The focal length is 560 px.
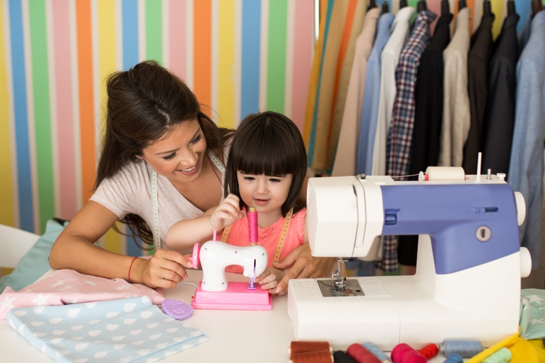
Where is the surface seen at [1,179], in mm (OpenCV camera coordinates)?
(-1486, -14, 3072)

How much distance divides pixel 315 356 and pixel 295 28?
2114 mm

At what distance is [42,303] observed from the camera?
53.4 inches

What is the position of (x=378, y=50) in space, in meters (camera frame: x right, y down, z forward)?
(0.46, -0.57, 2.42)

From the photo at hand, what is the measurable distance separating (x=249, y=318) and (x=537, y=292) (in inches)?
31.5

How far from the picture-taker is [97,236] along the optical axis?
179 centimetres

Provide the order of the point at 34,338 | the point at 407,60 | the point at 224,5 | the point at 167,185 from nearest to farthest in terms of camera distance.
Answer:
the point at 34,338 → the point at 167,185 → the point at 407,60 → the point at 224,5

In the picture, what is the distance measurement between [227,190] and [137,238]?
4.47 ft

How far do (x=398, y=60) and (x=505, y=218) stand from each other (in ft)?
4.21

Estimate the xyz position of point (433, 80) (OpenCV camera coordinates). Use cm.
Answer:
(66, -42, 231)

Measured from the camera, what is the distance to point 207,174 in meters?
2.02

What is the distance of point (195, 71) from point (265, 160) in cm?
142

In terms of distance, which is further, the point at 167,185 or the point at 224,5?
the point at 224,5

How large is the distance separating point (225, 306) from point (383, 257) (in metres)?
1.23

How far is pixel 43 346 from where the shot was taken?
1.17m

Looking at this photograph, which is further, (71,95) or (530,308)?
(71,95)

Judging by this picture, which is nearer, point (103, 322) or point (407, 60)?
point (103, 322)

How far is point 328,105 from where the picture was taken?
2.58 m

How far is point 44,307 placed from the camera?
133 centimetres

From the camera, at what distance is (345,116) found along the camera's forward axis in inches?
96.7

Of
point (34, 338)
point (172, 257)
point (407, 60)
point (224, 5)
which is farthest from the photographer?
point (224, 5)

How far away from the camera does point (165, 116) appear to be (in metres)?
1.67

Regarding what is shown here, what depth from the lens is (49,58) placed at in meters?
2.96
